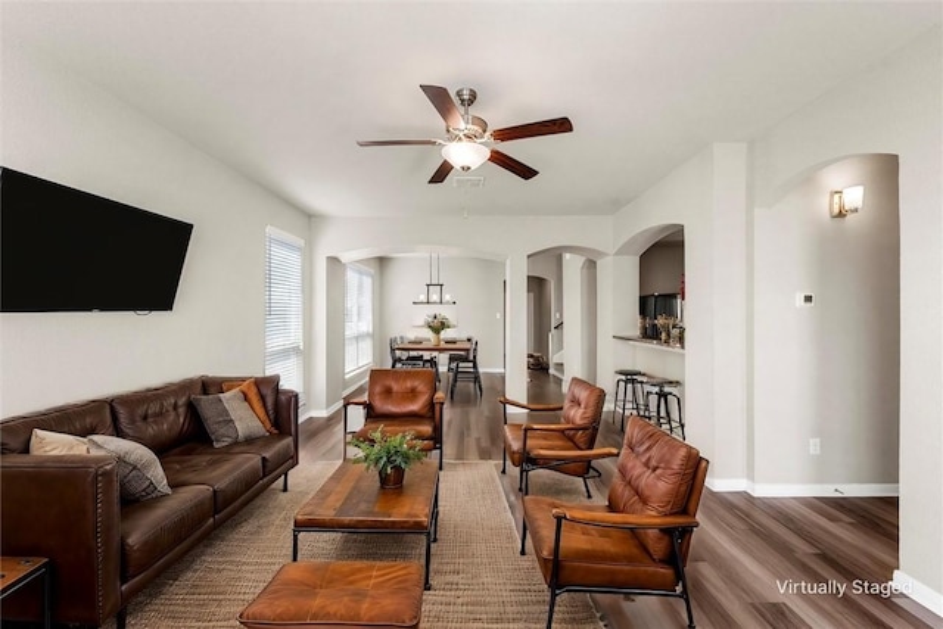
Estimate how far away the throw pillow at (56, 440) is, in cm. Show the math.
Endpoints: (30, 441), (88, 447)
True span: about 27.4 cm
Span in pixels = sqrt((88 - 30)^2 + (447 - 441)^2) = 58 px
Focal length: about 470 px
Distance from the camera = focal length * true span / span in pixels = 470 * 27.4 / 58 = 222.0 cm
